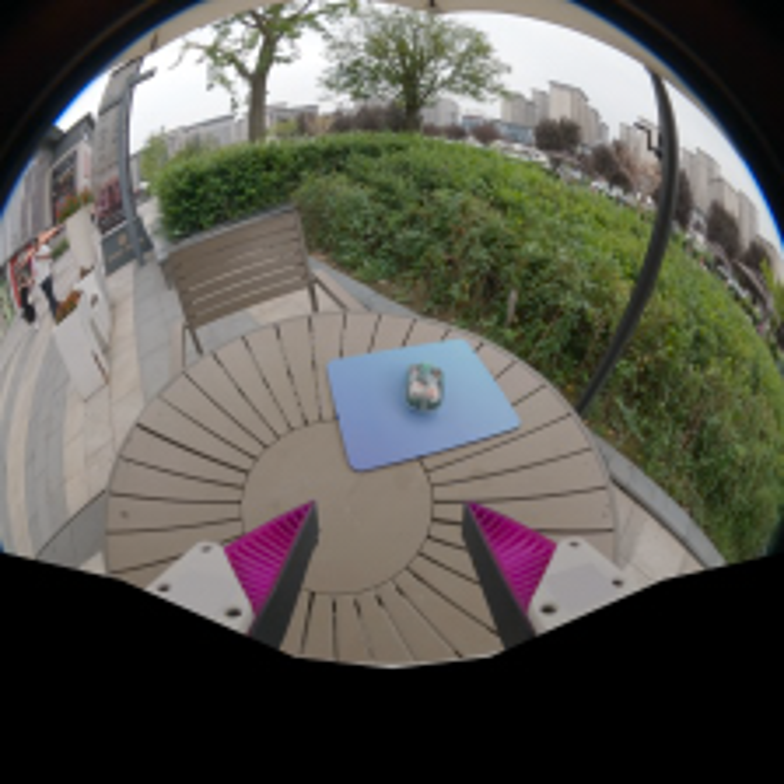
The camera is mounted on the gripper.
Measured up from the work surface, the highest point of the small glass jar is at 3 cm.
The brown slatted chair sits 86 cm from the camera.
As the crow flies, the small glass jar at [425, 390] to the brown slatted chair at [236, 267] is 81 cm.
